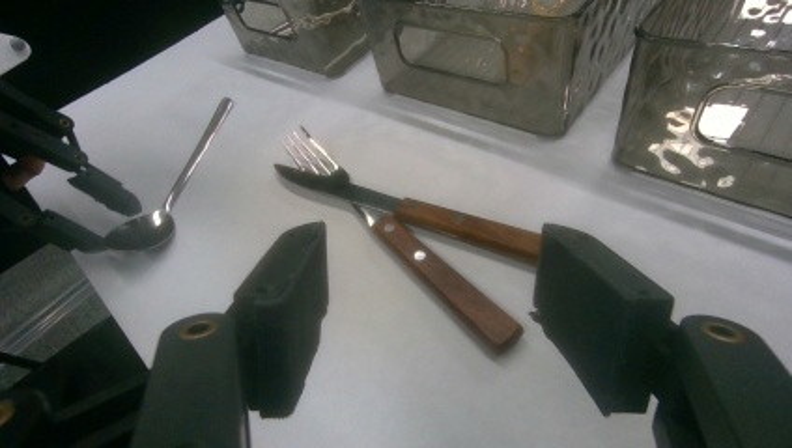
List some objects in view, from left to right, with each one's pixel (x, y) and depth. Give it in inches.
1. clear gray plastic bin: [325, 38], 13.1 in
2. clear gray plastic bin: [531, 66], 8.7 in
3. clear gray plastic bin: [708, 103], 6.8 in

